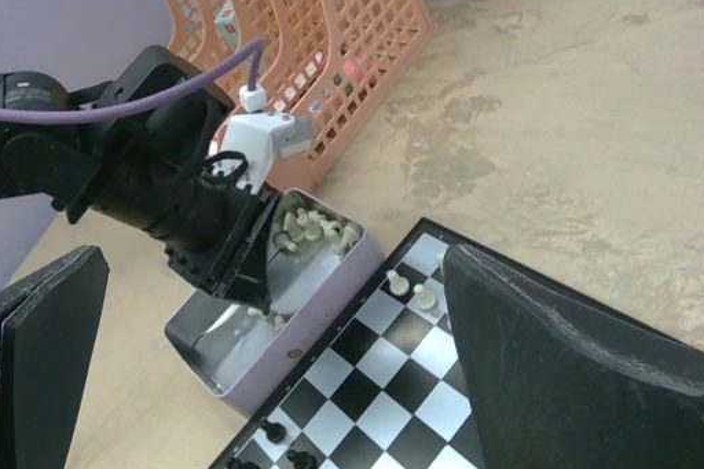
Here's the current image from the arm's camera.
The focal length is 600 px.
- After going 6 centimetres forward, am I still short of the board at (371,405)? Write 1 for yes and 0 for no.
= 1
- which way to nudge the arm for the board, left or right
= right
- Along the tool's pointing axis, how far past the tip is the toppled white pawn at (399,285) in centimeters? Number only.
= 17.1
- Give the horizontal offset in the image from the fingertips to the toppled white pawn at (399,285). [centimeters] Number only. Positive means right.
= +10.1
